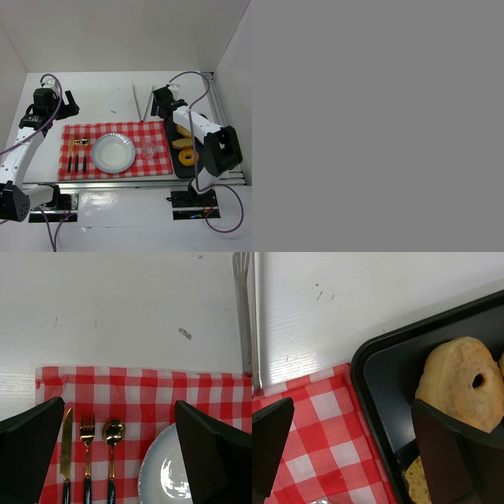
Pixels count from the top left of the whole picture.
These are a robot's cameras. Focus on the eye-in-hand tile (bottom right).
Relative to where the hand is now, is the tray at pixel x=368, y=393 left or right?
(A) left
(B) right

B

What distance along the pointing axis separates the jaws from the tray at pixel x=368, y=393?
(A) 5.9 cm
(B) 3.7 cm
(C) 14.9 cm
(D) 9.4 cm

A

